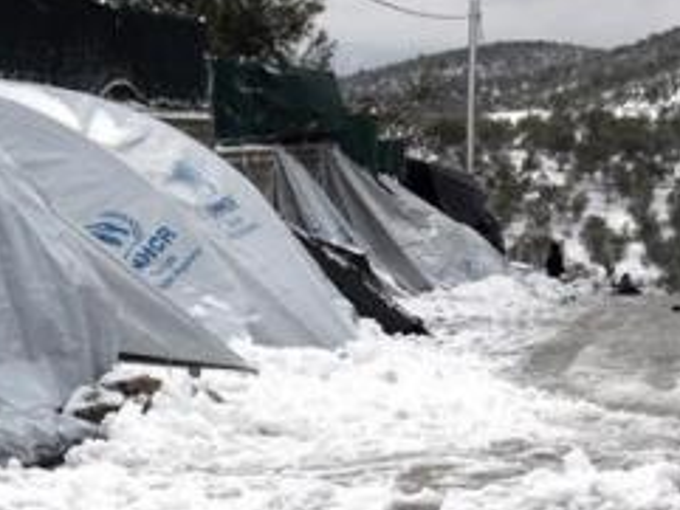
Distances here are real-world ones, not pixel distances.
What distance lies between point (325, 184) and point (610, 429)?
47.0 ft

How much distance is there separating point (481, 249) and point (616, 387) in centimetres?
1442

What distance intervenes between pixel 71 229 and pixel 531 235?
65.2 m

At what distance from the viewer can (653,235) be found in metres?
77.0

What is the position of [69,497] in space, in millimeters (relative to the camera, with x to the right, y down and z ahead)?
(-964, 866, 5477)

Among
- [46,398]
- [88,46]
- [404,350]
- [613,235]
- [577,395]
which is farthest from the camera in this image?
[613,235]

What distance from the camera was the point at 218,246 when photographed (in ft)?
34.3

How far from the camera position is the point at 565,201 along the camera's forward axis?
79.0 metres

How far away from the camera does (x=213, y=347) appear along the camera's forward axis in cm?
848

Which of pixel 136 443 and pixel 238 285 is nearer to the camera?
pixel 136 443

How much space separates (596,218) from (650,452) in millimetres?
72799

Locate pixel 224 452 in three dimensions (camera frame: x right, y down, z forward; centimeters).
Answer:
(-50, 85, 666)

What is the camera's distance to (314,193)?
20073 millimetres

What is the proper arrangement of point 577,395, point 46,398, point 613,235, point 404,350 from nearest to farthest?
1. point 46,398
2. point 577,395
3. point 404,350
4. point 613,235

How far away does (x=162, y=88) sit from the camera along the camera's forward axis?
54.2ft

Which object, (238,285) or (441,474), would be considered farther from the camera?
(238,285)

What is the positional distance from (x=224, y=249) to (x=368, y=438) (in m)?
3.68

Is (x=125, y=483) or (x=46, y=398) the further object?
(x=46, y=398)

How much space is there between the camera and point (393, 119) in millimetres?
48811

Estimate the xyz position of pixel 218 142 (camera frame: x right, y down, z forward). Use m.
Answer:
(-1.45, -1.36, 18.61)

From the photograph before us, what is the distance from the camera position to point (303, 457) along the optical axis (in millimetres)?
6599

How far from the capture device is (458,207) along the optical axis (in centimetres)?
2949

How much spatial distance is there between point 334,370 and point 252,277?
4.56ft
